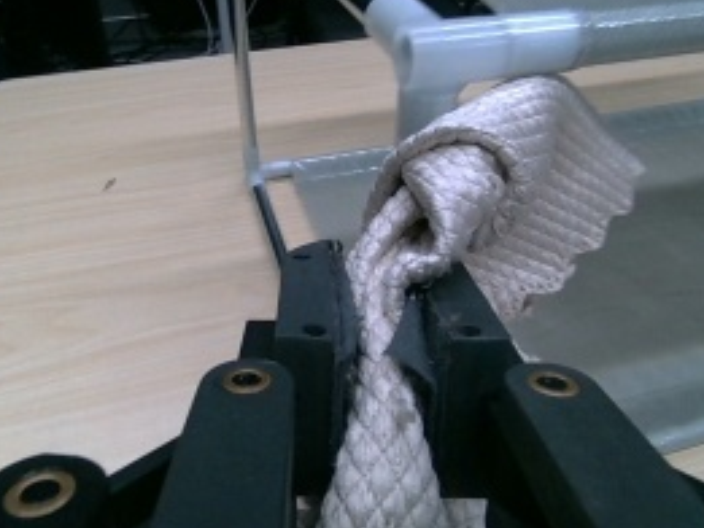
**Estimate depth: the spot at pixel (276, 36). In centimeters, please. No need to be exact. Say it as you would aloud.**
Two hundred nine centimetres

**Check whether the distance from the camera to the beige quilted cloth at (484, 184) exceeds 6 centimetres. Answer yes or no.**
Yes

**how far away is the spot at pixel (416, 483) from the camera in this shot
In centimeters, please. No need to be exact. Say it as you would aloud.**
Eight centimetres

